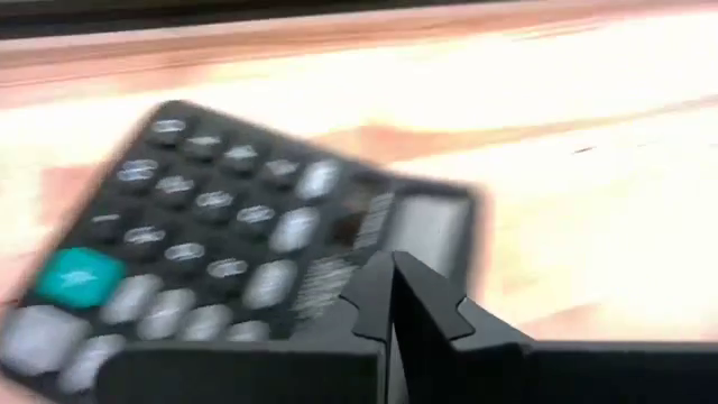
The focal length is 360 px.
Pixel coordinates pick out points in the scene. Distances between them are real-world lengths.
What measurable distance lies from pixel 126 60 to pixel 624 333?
0.278 m

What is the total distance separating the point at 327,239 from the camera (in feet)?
0.541

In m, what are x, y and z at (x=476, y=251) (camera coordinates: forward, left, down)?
(0.175, -0.055, 0.022)

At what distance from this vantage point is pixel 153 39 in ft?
0.610

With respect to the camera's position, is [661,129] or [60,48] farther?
[661,129]

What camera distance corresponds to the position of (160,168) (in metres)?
0.164

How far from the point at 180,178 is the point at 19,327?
3.14 inches

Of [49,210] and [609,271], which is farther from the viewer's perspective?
[609,271]

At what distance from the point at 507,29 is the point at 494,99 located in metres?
0.055

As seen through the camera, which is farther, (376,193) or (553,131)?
(553,131)

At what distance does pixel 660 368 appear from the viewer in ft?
0.118

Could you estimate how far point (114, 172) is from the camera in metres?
0.160

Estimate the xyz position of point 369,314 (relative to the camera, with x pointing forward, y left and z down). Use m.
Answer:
(0.067, -0.001, 0.020)

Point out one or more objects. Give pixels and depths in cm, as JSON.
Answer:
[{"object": "dark calculator", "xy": [214, 258], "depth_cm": 15.5}]

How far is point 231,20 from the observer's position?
197mm

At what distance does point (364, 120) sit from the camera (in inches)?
7.46

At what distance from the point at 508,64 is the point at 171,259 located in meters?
0.210

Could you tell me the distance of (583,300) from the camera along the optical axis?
0.175 metres
